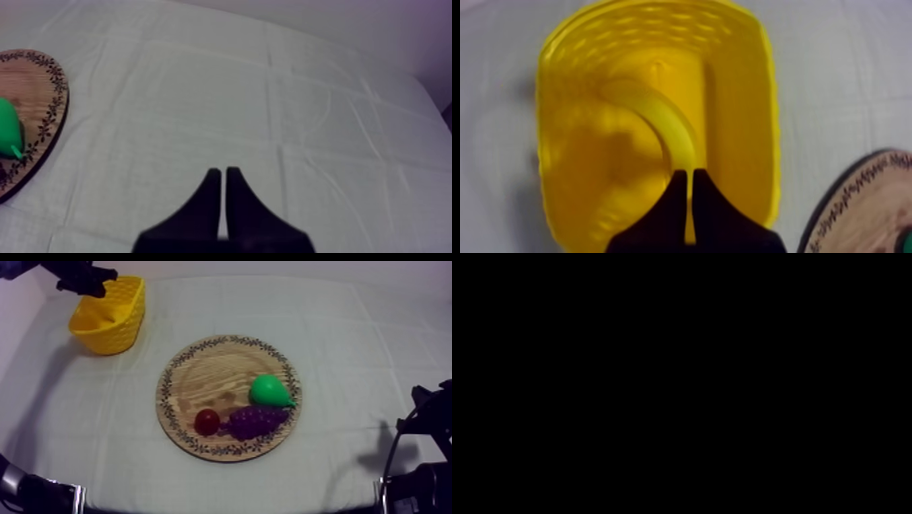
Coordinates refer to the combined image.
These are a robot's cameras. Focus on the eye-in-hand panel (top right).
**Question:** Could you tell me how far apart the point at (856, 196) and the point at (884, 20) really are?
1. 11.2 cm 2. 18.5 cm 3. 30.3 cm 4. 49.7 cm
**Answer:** 3.

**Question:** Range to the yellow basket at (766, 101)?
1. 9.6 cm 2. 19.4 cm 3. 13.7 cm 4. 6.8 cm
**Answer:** 2.

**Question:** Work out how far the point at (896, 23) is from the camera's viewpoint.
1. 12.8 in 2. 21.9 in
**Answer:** 1.

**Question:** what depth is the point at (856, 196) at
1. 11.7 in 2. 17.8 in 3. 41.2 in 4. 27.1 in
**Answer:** 1.

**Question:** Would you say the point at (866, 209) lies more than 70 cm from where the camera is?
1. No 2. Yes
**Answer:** 1.

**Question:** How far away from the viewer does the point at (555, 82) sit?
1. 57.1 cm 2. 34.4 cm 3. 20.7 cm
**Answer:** 3.

